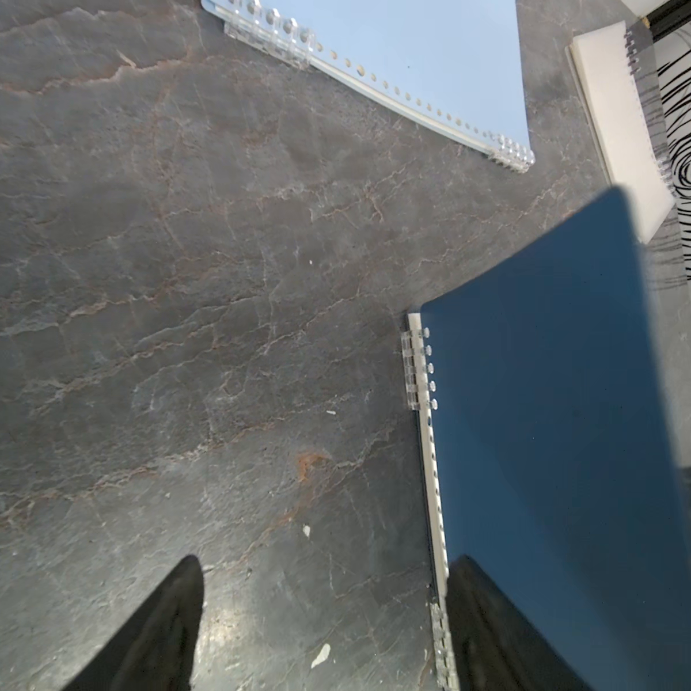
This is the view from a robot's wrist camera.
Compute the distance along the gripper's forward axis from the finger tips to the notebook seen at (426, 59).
Approximately 9.7 in.
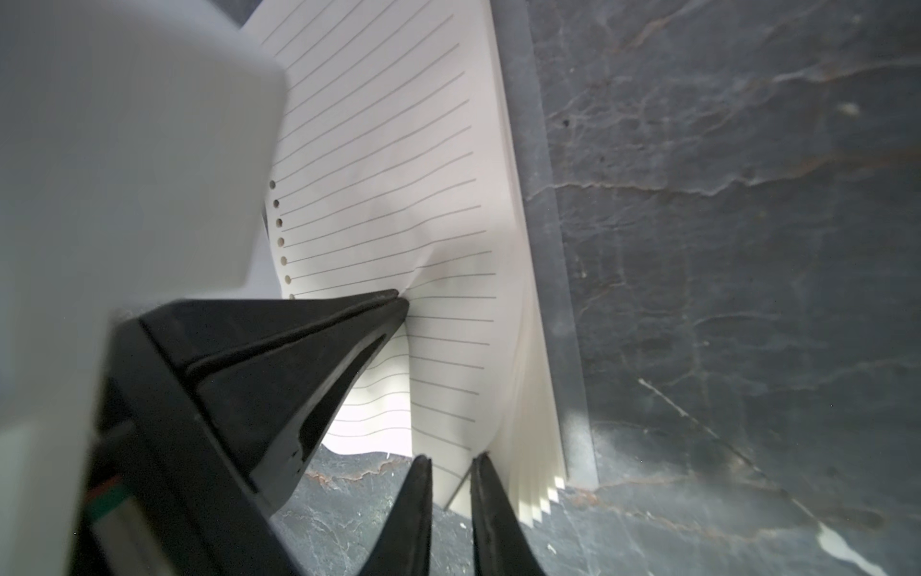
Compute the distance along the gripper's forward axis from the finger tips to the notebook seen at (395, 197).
Approximately 2.8 in.
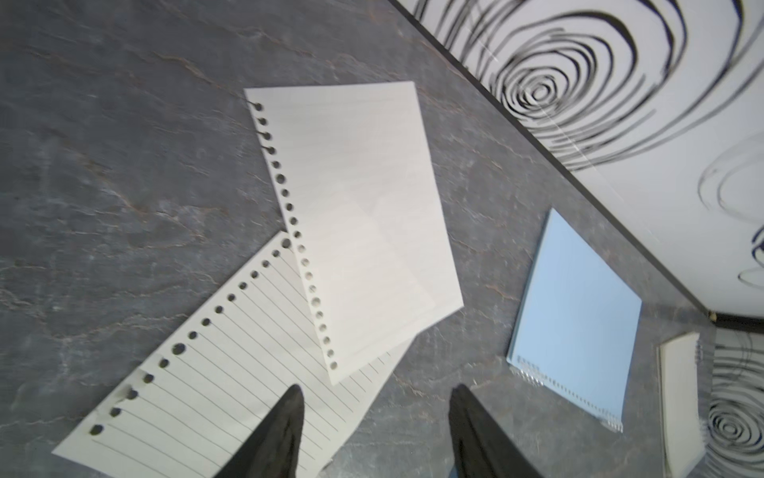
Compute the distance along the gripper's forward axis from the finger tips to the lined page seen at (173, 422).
Approximately 1.3 in.
